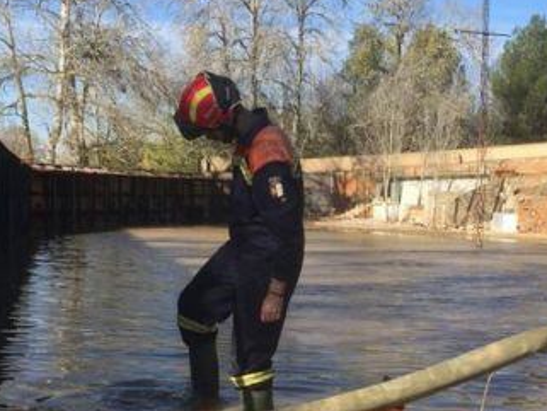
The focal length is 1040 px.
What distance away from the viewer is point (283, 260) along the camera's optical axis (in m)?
5.76

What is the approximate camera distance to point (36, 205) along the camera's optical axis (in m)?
39.2

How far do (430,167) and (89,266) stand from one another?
147 feet

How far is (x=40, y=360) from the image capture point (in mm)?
9667

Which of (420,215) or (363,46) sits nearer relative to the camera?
(420,215)

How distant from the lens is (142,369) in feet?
30.6

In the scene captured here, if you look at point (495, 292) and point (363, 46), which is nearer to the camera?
point (495, 292)

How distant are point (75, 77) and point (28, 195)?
18770mm

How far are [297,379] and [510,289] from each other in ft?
35.3

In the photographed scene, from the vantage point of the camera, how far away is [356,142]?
71.2m

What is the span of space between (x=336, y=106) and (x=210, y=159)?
51.6 feet

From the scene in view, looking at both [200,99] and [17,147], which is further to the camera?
[17,147]

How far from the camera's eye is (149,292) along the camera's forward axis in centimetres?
1635

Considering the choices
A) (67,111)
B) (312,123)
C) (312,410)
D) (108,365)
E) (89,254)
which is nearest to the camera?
(312,410)

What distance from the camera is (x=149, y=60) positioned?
179ft

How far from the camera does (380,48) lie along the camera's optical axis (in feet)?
254

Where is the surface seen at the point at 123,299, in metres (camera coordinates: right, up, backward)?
(-2.19, -1.37, -15.20)

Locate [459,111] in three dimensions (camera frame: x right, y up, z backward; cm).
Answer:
(1237, 621, -6918)

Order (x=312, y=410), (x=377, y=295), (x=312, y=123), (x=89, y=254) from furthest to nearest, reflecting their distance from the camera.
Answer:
1. (x=312, y=123)
2. (x=89, y=254)
3. (x=377, y=295)
4. (x=312, y=410)

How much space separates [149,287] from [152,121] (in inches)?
1531

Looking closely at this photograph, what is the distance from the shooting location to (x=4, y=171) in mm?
25611

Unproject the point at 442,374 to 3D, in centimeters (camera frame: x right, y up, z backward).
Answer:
(89, -89, -541)

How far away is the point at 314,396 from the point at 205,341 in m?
2.19
